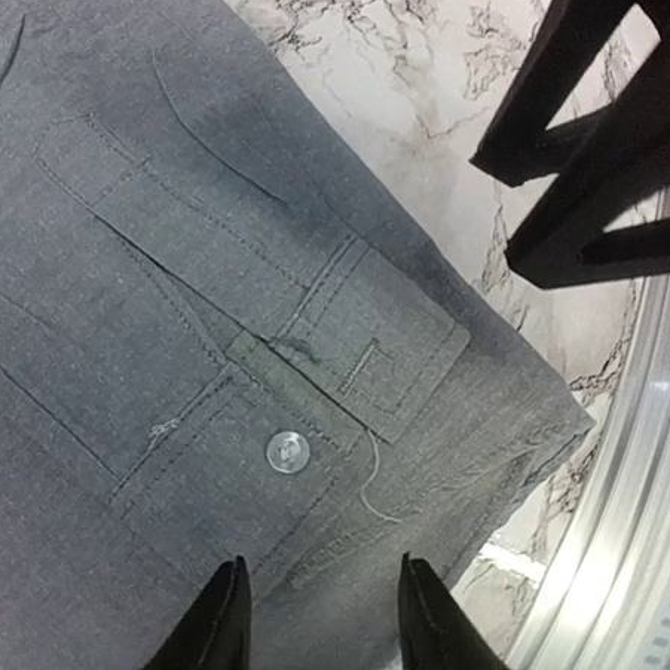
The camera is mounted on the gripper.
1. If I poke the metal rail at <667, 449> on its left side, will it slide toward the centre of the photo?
no
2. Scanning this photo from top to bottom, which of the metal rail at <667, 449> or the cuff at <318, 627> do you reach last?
the cuff
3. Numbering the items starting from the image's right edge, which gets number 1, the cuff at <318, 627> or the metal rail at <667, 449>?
the metal rail
